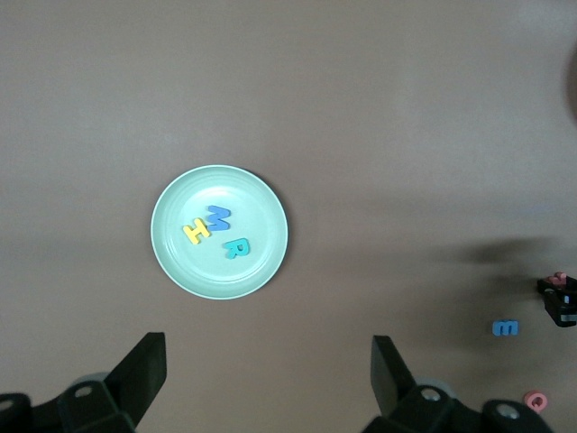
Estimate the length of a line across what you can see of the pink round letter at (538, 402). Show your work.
Actual size ≈ 3.8 cm
Opposite edges: (528, 392), (544, 408)
Apparent size = √((544 − 528)² + (408 − 392)²) = 23 px
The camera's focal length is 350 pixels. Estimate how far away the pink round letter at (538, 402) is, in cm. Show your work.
Distance from the camera = focal length × actual size ÷ apparent size = 350 × 3.8 ÷ 23 = 57.8 cm
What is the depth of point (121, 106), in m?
0.505
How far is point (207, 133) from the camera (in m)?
0.512
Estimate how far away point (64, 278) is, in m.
0.541
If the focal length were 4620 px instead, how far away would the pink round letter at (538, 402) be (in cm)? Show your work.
Distance from the camera = focal length × actual size ÷ apparent size = 4620 × 3.8 ÷ 23 = 763.3 cm
